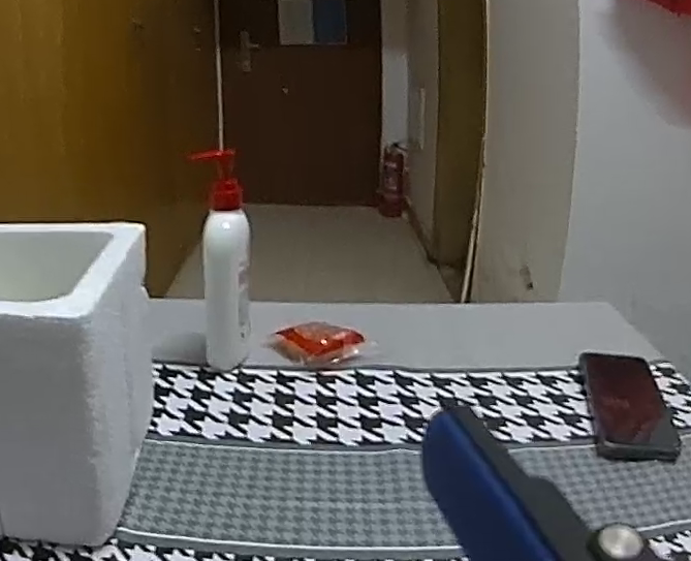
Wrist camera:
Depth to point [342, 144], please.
Approx. 4.09 meters.
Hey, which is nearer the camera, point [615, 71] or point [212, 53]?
Point [615, 71].
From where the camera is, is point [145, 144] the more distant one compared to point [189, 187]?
No.
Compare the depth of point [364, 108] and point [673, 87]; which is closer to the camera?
Point [673, 87].
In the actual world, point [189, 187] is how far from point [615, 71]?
Approx. 2.27 meters.
